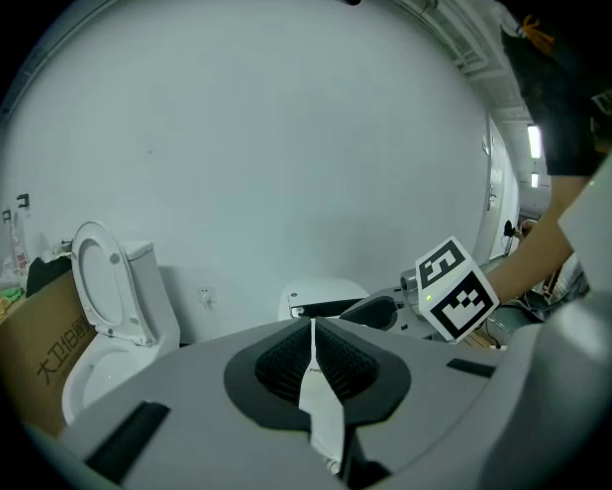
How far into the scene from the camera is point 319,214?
2.169 ft

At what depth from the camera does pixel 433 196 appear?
801 millimetres

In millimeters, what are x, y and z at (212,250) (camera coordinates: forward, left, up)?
(601, 411, -27)

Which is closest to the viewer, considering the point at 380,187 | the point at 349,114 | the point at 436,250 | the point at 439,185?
the point at 436,250

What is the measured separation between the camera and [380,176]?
2.206ft

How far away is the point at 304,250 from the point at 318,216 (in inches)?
6.83

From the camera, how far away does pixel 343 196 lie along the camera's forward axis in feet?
2.166

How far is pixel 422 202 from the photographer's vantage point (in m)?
0.789

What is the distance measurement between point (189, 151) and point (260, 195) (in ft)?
1.163

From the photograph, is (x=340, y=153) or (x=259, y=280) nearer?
(x=340, y=153)

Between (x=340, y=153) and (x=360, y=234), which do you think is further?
(x=360, y=234)

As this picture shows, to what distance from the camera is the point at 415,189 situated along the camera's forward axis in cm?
74.6

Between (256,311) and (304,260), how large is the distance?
376 mm

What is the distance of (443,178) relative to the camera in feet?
2.579

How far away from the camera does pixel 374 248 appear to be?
79.3 centimetres

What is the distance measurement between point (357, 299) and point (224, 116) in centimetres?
92.7

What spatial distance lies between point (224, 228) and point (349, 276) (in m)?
0.672

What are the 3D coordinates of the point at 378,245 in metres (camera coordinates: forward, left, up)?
(0.794, -0.412, -0.006)

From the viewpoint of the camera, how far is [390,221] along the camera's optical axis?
0.764 meters

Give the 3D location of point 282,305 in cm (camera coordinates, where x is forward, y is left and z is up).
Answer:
(52.7, 8.6, -22.3)

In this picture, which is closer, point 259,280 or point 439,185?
point 259,280

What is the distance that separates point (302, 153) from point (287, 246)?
409 mm

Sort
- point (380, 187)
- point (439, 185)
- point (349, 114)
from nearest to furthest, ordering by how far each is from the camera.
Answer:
point (349, 114) < point (380, 187) < point (439, 185)
